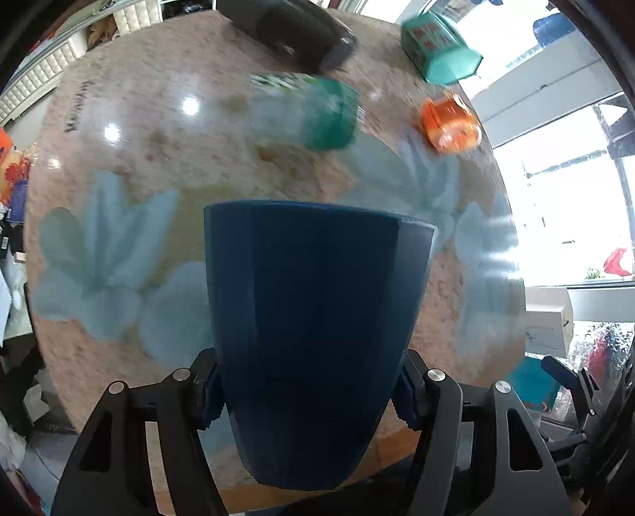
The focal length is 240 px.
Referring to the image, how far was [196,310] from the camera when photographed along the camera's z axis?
0.559ft

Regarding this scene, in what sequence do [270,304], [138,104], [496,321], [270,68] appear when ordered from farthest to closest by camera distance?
[496,321] > [270,68] > [138,104] > [270,304]

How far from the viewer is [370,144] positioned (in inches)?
8.63

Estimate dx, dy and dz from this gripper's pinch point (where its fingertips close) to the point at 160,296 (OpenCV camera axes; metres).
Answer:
(-0.119, -0.009, 0.032)

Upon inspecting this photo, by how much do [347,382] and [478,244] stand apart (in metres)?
0.28

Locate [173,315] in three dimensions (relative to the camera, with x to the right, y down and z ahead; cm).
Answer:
(-10.9, 4.0, 16.5)

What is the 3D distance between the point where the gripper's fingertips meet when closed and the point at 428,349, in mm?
165

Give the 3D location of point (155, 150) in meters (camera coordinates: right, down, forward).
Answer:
(-0.138, -0.100, 0.164)

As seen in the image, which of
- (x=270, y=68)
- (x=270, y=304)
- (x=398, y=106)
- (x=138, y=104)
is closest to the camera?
(x=270, y=304)

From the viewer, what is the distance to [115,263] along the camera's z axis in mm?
152

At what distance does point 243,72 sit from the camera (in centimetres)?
18.8

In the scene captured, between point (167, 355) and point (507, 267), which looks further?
point (507, 267)

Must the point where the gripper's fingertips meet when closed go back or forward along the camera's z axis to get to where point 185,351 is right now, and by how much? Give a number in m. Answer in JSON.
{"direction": "forward", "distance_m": 0.035}

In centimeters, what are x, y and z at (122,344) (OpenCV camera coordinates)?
(-16.0, 6.7, 14.9)

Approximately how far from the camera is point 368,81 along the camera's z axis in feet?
0.74

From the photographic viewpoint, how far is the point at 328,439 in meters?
0.07

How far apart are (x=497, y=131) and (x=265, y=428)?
820mm

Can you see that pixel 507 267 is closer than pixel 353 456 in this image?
No

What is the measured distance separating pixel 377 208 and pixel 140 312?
0.740 feet

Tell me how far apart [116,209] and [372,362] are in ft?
0.72

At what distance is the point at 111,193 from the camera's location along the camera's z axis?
15.2cm

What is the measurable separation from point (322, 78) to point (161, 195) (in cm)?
15.6

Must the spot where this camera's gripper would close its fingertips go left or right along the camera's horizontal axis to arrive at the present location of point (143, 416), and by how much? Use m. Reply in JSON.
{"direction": "left", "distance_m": 0.059}

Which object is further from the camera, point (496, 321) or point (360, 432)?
point (496, 321)

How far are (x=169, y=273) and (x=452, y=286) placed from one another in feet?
0.91

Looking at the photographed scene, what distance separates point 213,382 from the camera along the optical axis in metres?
0.07

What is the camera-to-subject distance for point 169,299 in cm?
16.5
